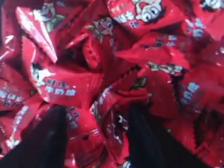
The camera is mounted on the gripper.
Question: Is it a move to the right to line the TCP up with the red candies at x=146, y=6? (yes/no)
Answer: Yes.

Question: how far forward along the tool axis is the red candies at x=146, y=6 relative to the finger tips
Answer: Roughly 1.1 cm.

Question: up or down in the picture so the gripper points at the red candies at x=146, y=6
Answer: Up.

